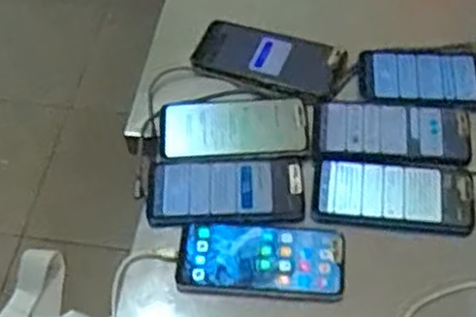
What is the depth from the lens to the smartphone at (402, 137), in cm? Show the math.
Opposite edges: (313, 128), (471, 138)
Real size across the line of sight ≈ 16.9 cm
Size in the image = √((471 - 313)² + (138 - 128)²) = 158 px
Focal length ≈ 770 px
Distance = focal length · real size / size in the image = 770 · 16.9 / 158 = 82.4 cm
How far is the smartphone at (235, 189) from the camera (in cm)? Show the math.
Opposite edges: (146, 194), (304, 191)
Real size across the line of sight ≈ 16.4 cm
Size in the image = √((304 - 146)² + (194 - 191)²) = 158 px
Distance = focal length · real size / size in the image = 770 · 16.4 / 158 = 79.9 cm
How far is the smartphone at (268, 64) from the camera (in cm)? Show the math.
Opposite edges: (197, 43), (341, 78)
Real size across the line of sight ≈ 17.1 cm
Size in the image = √((341 - 197)² + (78 - 43)²) = 148 px
Distance = focal length · real size / size in the image = 770 · 17.1 / 148 = 89.0 cm
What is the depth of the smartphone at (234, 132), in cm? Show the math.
Opposite edges: (158, 129), (311, 126)
Real size across the line of sight ≈ 16.8 cm
Size in the image = √((311 - 158)² + (129 - 126)²) = 153 px
Distance = focal length · real size / size in the image = 770 · 16.8 / 153 = 84.5 cm
